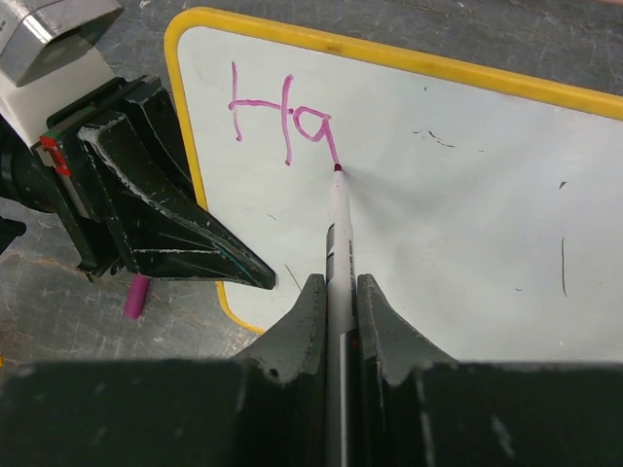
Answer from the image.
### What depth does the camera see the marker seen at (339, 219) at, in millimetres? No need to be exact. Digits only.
156

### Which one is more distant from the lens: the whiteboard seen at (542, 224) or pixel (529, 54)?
pixel (529, 54)

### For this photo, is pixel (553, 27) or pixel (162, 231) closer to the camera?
pixel (162, 231)

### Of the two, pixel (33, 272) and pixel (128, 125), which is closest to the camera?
pixel (128, 125)

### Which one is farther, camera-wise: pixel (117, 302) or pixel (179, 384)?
pixel (117, 302)

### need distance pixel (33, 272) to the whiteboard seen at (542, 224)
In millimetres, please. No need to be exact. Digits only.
388

